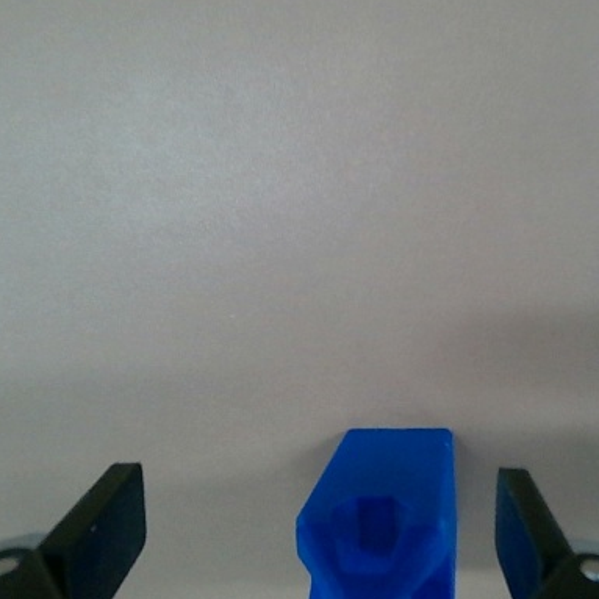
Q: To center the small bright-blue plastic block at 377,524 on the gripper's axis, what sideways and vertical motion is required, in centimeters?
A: 1.2 right; 3.2 down
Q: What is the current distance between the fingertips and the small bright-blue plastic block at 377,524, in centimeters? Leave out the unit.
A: 4.3
